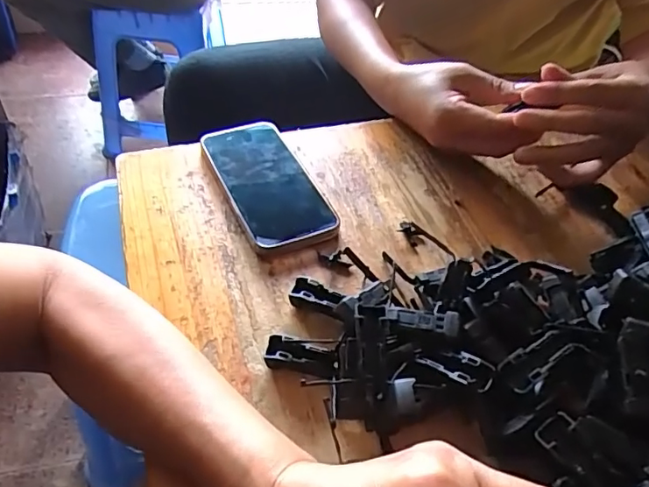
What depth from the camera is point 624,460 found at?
27.9 centimetres

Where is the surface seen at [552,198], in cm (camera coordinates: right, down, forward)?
(20.0, -4.0, 47.5)

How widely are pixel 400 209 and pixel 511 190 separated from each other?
109mm

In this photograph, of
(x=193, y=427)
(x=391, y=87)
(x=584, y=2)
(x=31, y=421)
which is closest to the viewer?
(x=193, y=427)

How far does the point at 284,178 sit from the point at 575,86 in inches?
9.33

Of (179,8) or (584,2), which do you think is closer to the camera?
(584,2)

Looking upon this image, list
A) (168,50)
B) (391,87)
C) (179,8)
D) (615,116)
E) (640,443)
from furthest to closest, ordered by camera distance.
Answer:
(168,50) > (179,8) > (391,87) > (615,116) > (640,443)

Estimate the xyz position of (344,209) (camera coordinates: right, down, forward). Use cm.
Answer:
(1.6, -2.8, 44.0)

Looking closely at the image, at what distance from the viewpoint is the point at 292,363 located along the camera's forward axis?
0.331 m

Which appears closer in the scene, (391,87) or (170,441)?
(170,441)

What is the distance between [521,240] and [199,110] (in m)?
0.487

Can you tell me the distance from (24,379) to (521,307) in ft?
3.459

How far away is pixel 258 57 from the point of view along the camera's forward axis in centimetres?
76.8

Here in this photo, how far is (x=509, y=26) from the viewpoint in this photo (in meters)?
0.685

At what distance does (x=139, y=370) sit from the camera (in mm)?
270

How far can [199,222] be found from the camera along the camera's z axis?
1.351ft

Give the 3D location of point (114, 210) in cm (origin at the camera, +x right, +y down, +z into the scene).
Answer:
(-43.6, -6.8, 106.0)

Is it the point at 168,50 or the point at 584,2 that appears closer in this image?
the point at 584,2

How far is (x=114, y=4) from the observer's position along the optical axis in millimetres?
1120

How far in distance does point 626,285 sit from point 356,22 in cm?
38.9

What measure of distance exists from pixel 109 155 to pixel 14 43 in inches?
20.22

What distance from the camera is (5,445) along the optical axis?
95.4cm

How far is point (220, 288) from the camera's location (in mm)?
374
